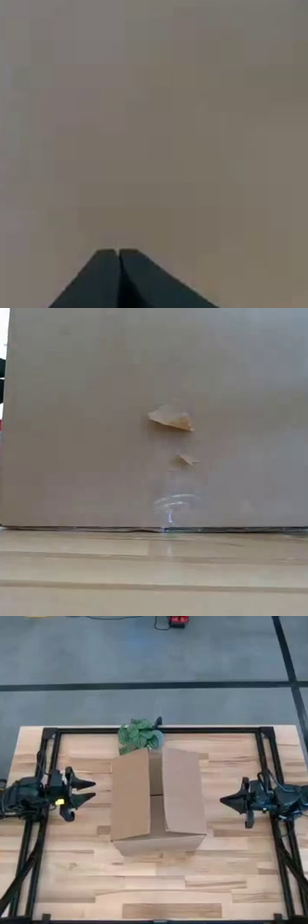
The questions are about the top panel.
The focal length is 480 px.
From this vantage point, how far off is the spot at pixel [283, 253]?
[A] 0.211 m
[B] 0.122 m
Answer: [A] 0.211 m
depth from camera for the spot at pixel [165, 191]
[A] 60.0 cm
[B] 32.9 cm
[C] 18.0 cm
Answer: [C] 18.0 cm
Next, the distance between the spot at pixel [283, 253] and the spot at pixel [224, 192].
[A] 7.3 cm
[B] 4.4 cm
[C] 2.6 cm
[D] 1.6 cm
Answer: [B] 4.4 cm
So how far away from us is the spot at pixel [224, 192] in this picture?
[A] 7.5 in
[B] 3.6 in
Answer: [A] 7.5 in
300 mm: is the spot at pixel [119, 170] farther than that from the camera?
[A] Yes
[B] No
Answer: [B] No
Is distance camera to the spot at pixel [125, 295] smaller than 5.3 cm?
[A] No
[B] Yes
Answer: [A] No
